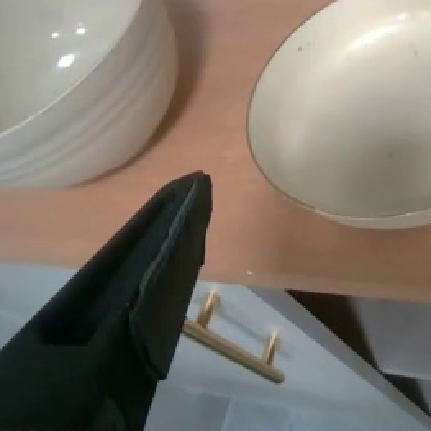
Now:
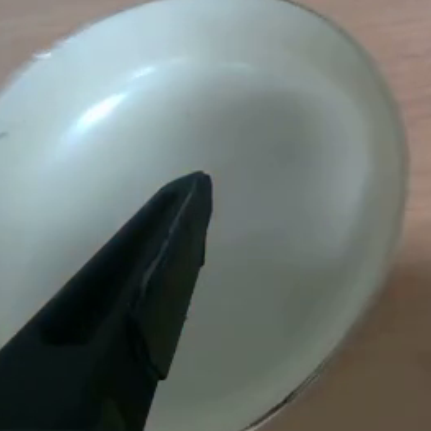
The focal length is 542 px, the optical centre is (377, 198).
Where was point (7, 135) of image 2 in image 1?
[303, 49]
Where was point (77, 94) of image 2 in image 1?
[345, 30]
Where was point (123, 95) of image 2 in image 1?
[372, 35]
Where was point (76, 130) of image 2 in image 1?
[340, 54]
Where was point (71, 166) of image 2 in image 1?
[334, 75]
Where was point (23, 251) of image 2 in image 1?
[301, 122]
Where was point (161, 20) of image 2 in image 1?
out of view
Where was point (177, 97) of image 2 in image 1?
[407, 40]
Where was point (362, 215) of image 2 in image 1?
out of view
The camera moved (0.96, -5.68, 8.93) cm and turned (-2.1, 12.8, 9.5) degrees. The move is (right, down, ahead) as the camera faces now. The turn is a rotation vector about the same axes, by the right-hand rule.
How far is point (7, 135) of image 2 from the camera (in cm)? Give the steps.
Same point in image 1: (303, 49)
Lens distortion: small
Corrected for the turn = (303, 49) rotated by (2.1, -12.8, -9.5) degrees = (145, 43)
Disparity in x = 145 - 7 = 138 px
Pixels from centre = 145 - 377 = -232 px
Depth = (focal length × move right - pixels from centre × move ahead) / disparity = (542 × 0.96 - (-232) × 8.93) / 138 = (520.32 - (-2071.76)) / 138 = 2592.08 / 138 = 18.8 cm
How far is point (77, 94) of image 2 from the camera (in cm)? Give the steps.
Same point in image 1: (345, 30)
Lens distortion: small
Corrected for the turn = (345, 30) rotated by (2.1, -12.8, -9.5) degrees = (188, 18)
Disparity in x = 188 - 77 = 111 px
Pixels from centre = 188 - 377 = -189 px
Depth = (focal length × move right - pixels from centre × move ahead) / disparity = (542 × 0.96 - (-189) × 8.93) / 111 = (520.32 - (-1687.77)) / 111 = 2208.09 / 111 = 19.9 cm
